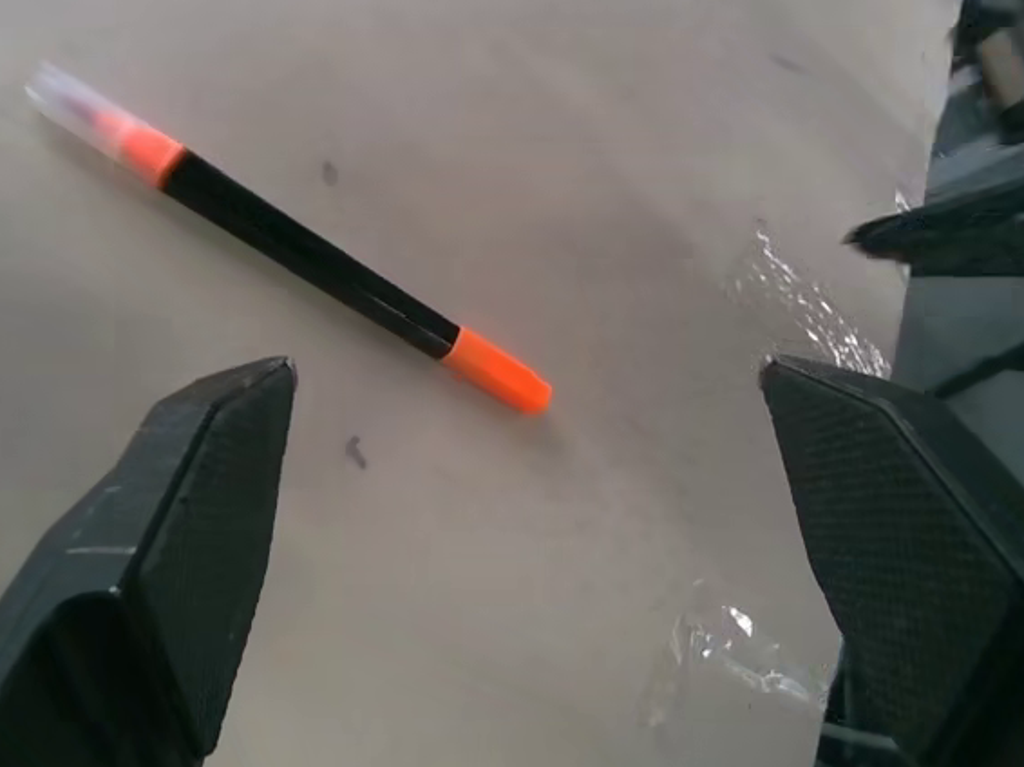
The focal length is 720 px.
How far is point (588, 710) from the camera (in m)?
0.171
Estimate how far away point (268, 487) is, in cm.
8.8
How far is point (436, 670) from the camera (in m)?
0.154
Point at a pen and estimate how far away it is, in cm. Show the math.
Pixel: (292, 243)
Endpoints: (33, 80), (546, 408)
Size in pixels = sqrt((546 - 33)^2 + (408 - 80)^2) = 609 px
Actual size ≈ 14.0 cm
Depth = focal length * actual size / size in pixels = 720 * 14.0 / 609 = 16.6 cm
